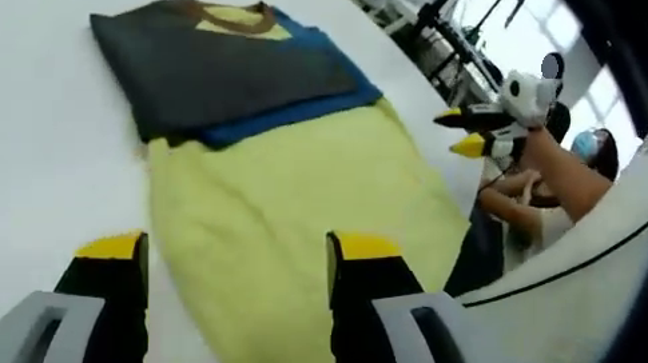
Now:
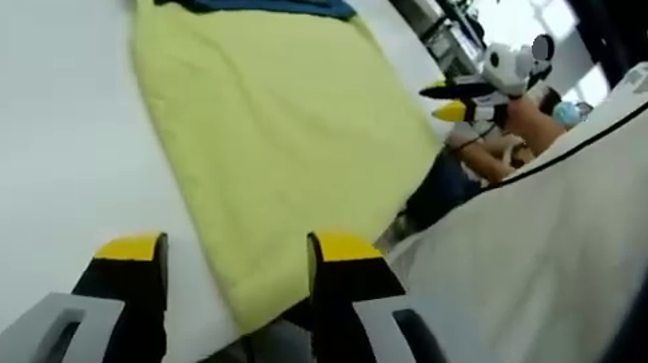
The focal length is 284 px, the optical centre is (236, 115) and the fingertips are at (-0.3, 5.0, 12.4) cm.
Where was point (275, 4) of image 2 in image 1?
[299, 111]
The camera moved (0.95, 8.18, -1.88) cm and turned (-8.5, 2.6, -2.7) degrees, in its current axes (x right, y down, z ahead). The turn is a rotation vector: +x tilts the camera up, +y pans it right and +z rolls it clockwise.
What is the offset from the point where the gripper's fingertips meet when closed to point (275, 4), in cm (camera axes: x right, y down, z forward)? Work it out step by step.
In image 1: (299, 111)
Lens distortion: too large to triangulate
Estimated depth ≈ 30.0 cm
Right of the camera ≈ 4.4 cm
Down from the camera ≈ -12.4 cm
From the fingertips = (right, down, depth) - fingertips = (4.4, -12.4, 30.0) - (-0.3, 5.0, 12.4) = (4.7, -17.4, 17.6) cm
Is that point where the fingertips would close? no
